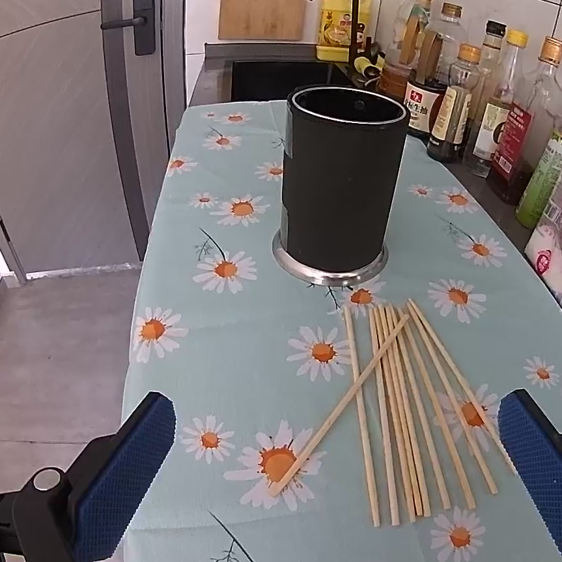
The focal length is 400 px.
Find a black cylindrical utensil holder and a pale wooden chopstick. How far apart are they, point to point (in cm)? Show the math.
Black cylindrical utensil holder: at (344, 140), depth ~ 29.7 cm
Pale wooden chopstick: at (355, 360), depth ~ 32.5 cm
Gap in the image plane ~ 17.3 cm
Depth gap = 32.5 - 29.7 = 2.8 cm
Total distance = sqrt(gap in the image plane**2 + depth gap**2) = sqrt(17.3**2 + 2.8**2) = 17.5 cm
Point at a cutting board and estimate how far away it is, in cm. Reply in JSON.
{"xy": [264, 1], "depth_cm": 95.8}
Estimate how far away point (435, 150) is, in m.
0.625
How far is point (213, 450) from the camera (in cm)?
25.5
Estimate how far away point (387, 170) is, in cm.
33.1
